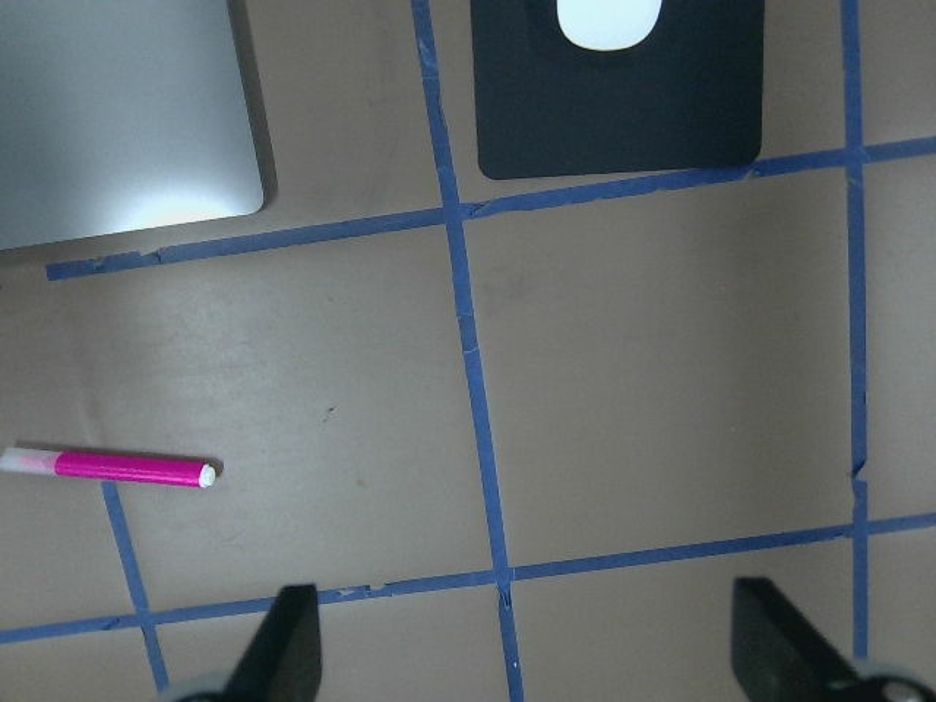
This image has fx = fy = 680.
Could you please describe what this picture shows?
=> A surface marked with a grid of blue lines holds a pink and white marker, a flat silver object with a rounded corner, and a black mat with a white rounded object on it, with dark gripper fingers at the bottom edge.
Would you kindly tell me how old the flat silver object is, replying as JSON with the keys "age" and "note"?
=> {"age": null, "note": "The age cannot be told from the photo."}
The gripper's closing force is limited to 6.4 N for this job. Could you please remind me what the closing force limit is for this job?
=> 6.4 N
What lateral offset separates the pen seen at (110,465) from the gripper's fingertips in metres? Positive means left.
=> 0.242
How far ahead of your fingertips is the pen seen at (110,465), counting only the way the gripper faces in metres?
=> 0.262
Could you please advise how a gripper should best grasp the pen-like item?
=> Gently, across the middle of its barrel.
